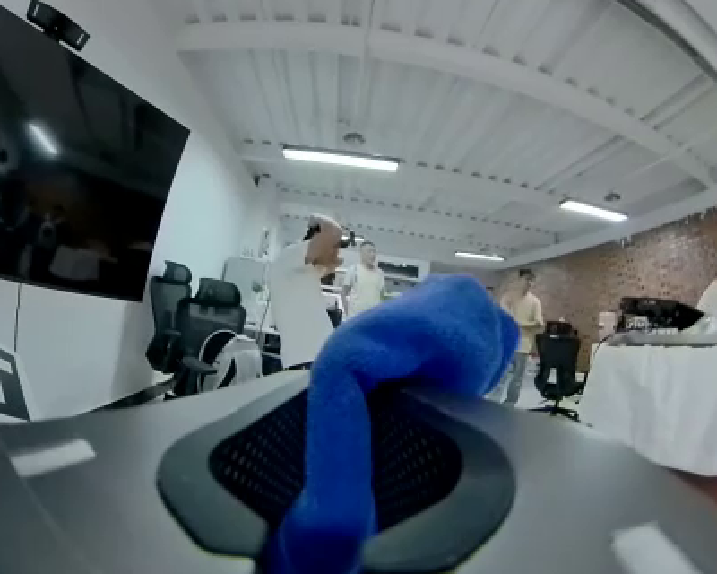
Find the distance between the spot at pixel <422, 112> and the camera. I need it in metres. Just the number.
2.22

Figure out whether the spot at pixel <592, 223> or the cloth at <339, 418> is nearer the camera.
cloth at <339, 418>

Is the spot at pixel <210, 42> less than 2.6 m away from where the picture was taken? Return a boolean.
true

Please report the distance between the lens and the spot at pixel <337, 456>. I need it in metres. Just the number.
0.09

